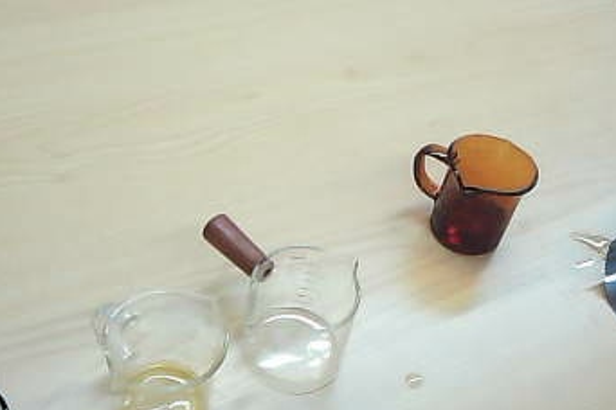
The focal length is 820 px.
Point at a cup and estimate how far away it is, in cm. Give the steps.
Location: (490, 173)
Edge pixels: (466, 135), (494, 249)
Apparent size = sqrt((494 - 466)**2 + (249 - 135)**2) = 117 px
Actual size ~ 7.8 cm
Depth = focal length * actual size / apparent size = 820 * 7.8 / 117 = 54.7 cm
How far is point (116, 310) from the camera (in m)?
0.476
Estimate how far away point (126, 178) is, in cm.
55.4
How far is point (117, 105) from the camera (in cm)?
60.9
